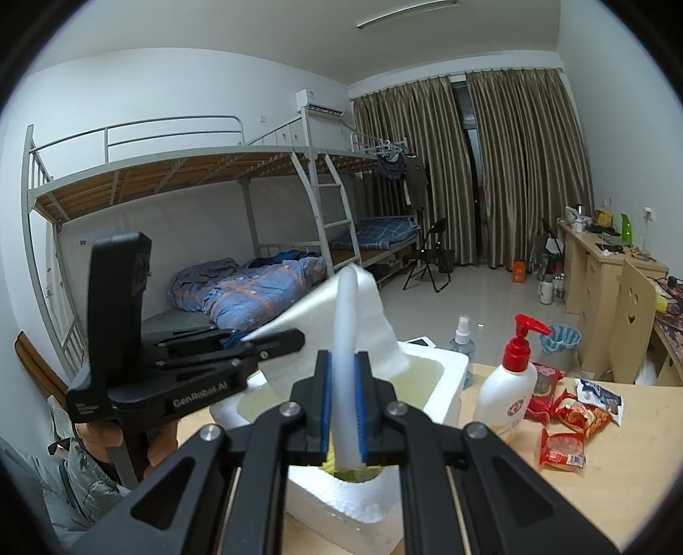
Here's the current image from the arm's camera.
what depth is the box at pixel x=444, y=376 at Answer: 0.20 m
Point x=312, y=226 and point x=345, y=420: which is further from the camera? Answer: point x=312, y=226
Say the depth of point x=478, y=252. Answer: 3.26 m
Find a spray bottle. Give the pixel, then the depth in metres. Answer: x=461, y=341, 0.35 m
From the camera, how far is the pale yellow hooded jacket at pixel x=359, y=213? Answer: I don't see any pale yellow hooded jacket in this image.
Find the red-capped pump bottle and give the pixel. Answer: x=510, y=384
